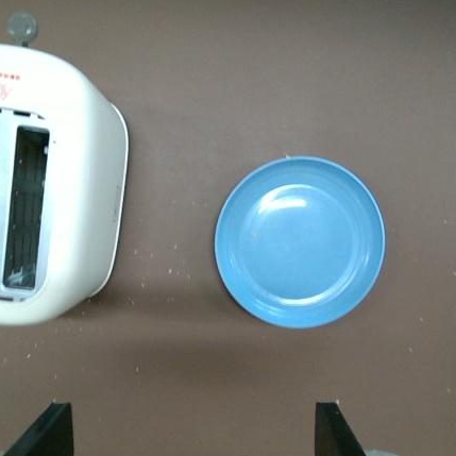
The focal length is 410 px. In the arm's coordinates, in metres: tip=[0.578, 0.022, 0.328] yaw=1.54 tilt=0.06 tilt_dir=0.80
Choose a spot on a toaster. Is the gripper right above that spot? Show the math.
Toaster: at (13, 210)
Where the gripper would land: (201, 271)
Error right in the picture ≈ -0.151 m
Error up in the picture ≈ 0.079 m
Picture right, in the arm's axes = (cos(yaw), sin(yaw)) = (cos(1.54), sin(1.54)) = (0.031, 1.000)
Picture up, in the arm's axes = (-sin(yaw), cos(yaw)) = (-1.000, 0.031)
Move = error right × picture right + error up × picture up = -0.151 × (0.031, 1.000) + 0.079 × (-1.000, 0.031) = (-0.084, -0.149) m
Goal = tip + move = (0.578, 0.022) + (-0.084, -0.149) = (0.494, -0.127) m
Distance to move = √((-0.084)² + (-0.149)²) = 0.171 m
Lined up (within 0.02 m)? 0.171 ≥ 0.02, so no
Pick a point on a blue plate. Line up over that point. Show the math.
Blue plate: at (301, 234)
Where the gripper would land: (201, 271)
Error right in the picture ≈ 0.120 m
Error up in the picture ≈ 0.044 m
Picture right, in the arm's axes = (cos(yaw), sin(yaw)) = (cos(1.54), sin(1.54)) = (0.031, 1.000)
Picture up, in the arm's axes = (-sin(yaw), cos(yaw)) = (-1.000, 0.031)
Move = error right × picture right + error up × picture up = 0.120 × (0.031, 1.000) + 0.044 × (-1.000, 0.031) = (-0.040, 0.121) m
Goal = tip + move = (0.578, 0.022) + (-0.040, 0.121) = (0.538, 0.143) m
Distance to move = √((-0.040)² + 0.121²) = 0.127 m
Lined up already (within 0.02 m)? 0.127 ≥ 0.02, so no
